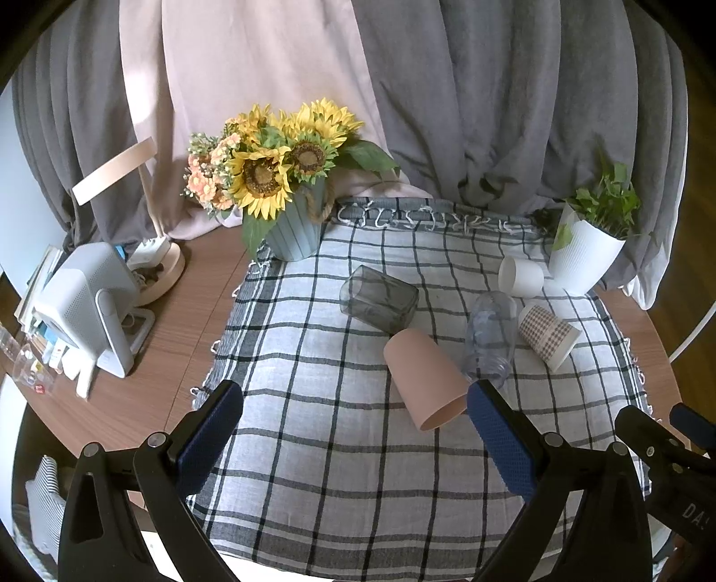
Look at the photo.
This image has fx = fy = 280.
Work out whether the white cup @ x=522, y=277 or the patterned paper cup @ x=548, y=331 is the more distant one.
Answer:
white cup
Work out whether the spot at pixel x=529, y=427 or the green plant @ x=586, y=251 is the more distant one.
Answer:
green plant @ x=586, y=251
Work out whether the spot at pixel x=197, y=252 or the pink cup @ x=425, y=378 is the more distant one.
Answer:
spot at pixel x=197, y=252
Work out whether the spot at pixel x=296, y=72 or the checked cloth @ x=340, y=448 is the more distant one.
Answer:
spot at pixel x=296, y=72
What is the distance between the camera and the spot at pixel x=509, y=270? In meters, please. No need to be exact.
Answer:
0.40
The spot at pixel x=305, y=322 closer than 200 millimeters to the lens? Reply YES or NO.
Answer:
NO.
